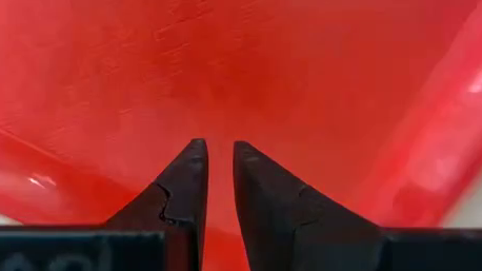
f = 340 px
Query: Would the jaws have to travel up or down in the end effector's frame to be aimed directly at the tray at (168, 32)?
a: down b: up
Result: b
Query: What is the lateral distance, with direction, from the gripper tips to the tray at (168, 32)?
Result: left: 1.9 cm
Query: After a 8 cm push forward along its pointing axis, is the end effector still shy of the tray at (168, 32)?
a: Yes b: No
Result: b
